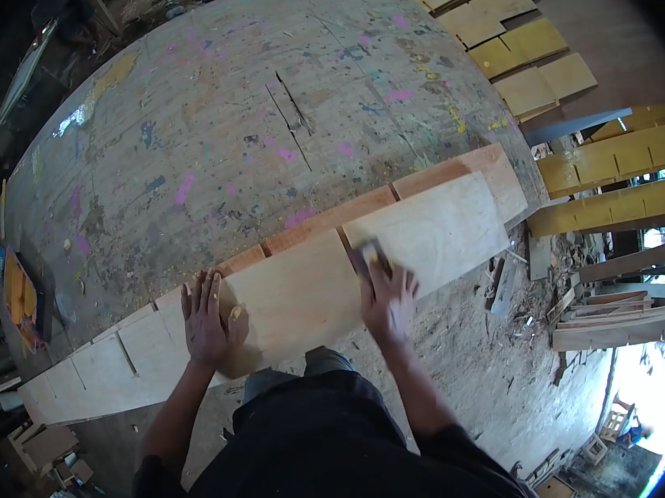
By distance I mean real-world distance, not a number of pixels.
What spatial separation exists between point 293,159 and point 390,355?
44.0 centimetres

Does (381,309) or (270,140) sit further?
(270,140)

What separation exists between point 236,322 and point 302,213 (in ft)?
0.84

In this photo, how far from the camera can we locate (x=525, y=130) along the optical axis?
998 millimetres

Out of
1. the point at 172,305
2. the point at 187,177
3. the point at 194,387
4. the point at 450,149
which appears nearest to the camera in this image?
the point at 194,387

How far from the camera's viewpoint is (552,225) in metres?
1.41

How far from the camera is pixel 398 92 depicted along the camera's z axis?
1.856 feet

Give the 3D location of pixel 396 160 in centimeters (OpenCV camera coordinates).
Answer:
(14.8, -20.5, 55.4)

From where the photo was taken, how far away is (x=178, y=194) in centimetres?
49.6

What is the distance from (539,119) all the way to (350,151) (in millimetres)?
1335

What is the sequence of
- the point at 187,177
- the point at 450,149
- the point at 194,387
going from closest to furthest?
the point at 194,387 → the point at 187,177 → the point at 450,149

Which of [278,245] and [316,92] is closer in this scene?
[278,245]

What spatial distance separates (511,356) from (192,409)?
2027mm

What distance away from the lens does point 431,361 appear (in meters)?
1.39

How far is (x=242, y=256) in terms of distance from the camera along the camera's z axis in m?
0.49

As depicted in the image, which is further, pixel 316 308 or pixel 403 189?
pixel 403 189

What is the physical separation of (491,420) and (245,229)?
7.328ft

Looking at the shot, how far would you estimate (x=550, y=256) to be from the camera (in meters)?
1.47

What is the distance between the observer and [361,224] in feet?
1.61

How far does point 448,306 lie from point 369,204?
3.875 feet

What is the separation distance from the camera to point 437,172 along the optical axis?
0.54 m

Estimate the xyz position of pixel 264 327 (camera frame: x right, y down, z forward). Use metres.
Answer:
(-0.132, 0.152, 0.466)

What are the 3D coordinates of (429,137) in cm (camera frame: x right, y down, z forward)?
(24.3, -28.3, 56.8)
